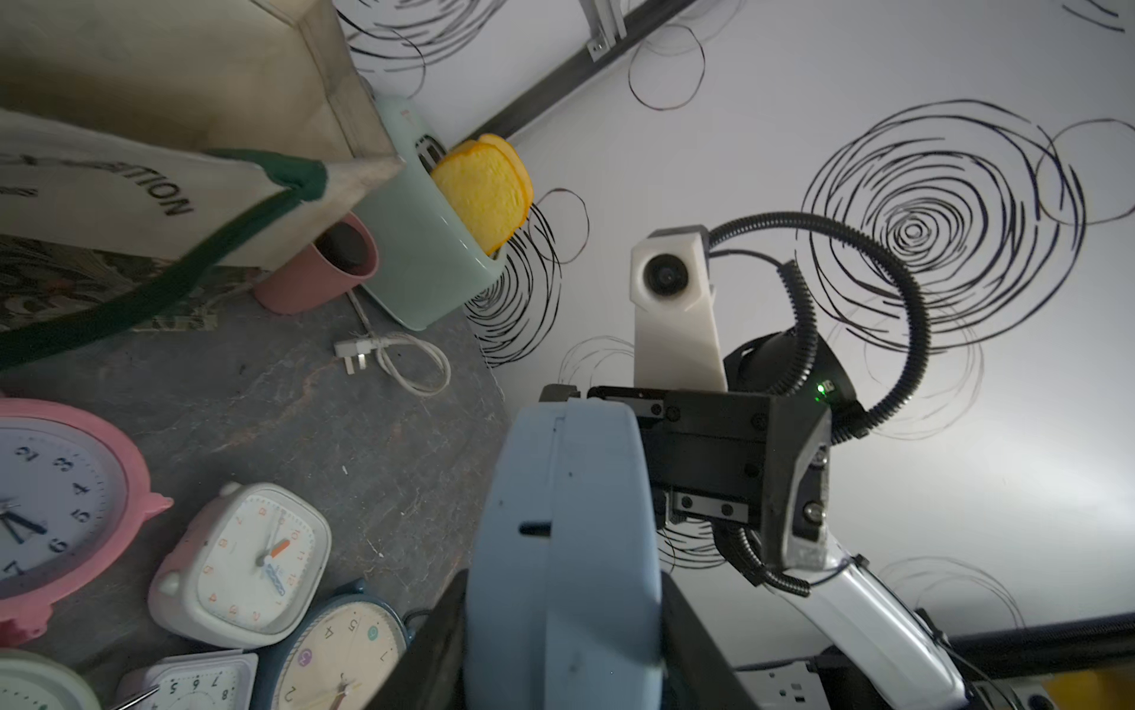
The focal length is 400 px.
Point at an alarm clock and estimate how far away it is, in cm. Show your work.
Position in the image: (566, 552)
Edge pixels: (473, 554), (657, 554)
Apparent size = 657 - 473 = 184 px
Physical size ≈ 3.8 cm
Depth = focal length * physical size / apparent size = 400 * 3.8 / 184 = 8.3 cm
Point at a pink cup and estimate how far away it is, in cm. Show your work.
Position in the image: (326, 271)
Edge pixels: (271, 311), (372, 237)
Apparent size = sqrt((372 - 271)^2 + (311 - 237)^2) = 125 px
Physical size ≈ 11.9 cm
Depth = focal length * physical size / apparent size = 400 * 11.9 / 125 = 38.1 cm
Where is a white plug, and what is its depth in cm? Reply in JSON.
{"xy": [358, 352], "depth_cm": 43.9}
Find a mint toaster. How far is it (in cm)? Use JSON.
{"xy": [423, 265], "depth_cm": 48.1}
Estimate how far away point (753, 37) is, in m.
0.60
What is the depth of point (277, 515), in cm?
30.3
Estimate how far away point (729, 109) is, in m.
0.62
